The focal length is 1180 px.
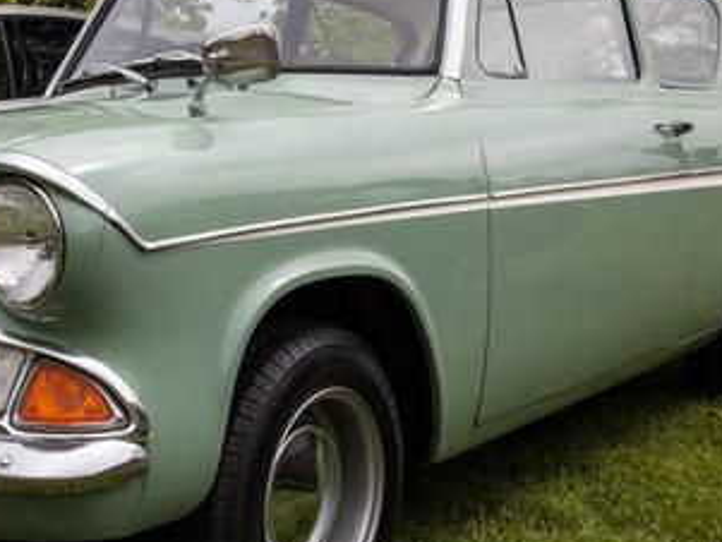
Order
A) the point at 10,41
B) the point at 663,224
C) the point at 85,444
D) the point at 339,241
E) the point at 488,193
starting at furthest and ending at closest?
1. the point at 10,41
2. the point at 663,224
3. the point at 488,193
4. the point at 339,241
5. the point at 85,444

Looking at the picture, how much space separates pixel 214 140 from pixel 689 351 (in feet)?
8.13

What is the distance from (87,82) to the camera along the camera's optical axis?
11.1 feet

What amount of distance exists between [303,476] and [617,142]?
1.55 meters

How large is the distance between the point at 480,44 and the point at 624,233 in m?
0.71

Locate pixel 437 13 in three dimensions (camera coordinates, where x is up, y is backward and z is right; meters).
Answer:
(0.67, -3.13, 0.20)

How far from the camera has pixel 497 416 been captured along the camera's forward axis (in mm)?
2993

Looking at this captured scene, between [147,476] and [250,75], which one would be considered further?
[250,75]

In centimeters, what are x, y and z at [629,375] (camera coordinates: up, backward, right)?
(-32, -376, 82)

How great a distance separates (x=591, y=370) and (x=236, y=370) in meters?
1.53

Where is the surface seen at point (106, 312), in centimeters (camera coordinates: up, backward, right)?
(-7, -196, -43)

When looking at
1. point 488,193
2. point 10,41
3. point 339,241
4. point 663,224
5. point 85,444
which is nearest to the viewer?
point 85,444

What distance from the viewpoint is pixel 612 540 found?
121 inches

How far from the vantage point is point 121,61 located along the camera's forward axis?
3.49 m

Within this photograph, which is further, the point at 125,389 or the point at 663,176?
the point at 663,176

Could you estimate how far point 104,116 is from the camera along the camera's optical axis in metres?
2.53

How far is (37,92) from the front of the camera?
5.45 metres

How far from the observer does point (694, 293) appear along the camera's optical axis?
13.1 ft

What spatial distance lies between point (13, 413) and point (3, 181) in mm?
394

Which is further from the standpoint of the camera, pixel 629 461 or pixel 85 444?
pixel 629 461

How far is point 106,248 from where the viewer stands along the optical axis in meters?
1.93

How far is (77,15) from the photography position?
588 cm

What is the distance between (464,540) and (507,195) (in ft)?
2.91
